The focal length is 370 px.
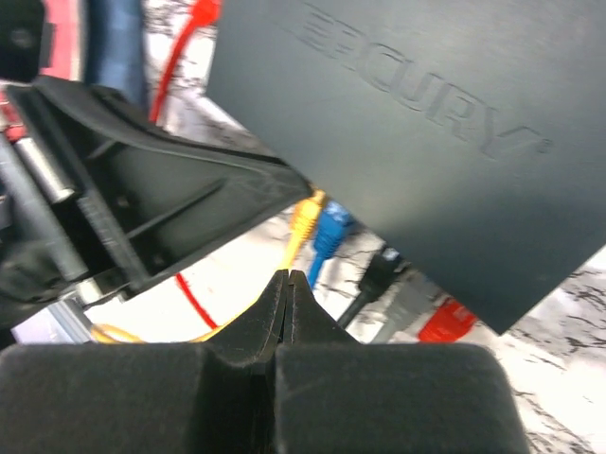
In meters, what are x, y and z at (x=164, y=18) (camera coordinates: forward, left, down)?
(0.215, 0.083, -0.123)

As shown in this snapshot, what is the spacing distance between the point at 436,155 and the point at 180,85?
0.571ft

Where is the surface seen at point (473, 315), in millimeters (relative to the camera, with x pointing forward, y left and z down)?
(119, -54, 28)

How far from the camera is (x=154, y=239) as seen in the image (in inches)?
6.61

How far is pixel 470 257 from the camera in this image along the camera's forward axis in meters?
0.114

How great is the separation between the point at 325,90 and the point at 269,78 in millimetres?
28

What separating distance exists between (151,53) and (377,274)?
200 millimetres

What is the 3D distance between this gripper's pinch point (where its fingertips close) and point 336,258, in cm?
4.1

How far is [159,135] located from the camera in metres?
0.172

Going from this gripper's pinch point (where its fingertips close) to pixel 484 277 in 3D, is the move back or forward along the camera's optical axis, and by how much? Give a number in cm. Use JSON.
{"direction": "back", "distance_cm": 3.6}

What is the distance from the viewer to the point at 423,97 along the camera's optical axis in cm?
10.9

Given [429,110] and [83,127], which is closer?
[429,110]

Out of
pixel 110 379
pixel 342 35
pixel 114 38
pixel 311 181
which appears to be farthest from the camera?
pixel 114 38

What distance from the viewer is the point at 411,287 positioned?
0.463 ft

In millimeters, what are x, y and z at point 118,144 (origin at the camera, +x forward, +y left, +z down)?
(161, 81, -37)

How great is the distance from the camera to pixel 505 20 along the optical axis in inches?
3.56

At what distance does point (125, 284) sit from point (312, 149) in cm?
9.7

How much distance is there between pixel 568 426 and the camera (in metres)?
0.135

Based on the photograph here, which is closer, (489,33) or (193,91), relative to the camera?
(489,33)

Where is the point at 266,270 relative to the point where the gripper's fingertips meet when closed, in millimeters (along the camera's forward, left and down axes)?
(74, 17, 5)

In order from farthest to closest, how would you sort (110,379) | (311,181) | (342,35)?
(311,181)
(342,35)
(110,379)

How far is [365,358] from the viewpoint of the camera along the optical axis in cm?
3.3

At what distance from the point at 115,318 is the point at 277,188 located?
36.9 centimetres

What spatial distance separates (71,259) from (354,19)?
0.462 feet

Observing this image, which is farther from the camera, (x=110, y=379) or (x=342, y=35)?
(x=342, y=35)

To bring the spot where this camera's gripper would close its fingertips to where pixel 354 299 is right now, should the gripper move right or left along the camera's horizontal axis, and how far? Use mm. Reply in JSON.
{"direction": "right", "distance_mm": 28}

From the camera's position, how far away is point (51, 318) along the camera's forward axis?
2.149 ft
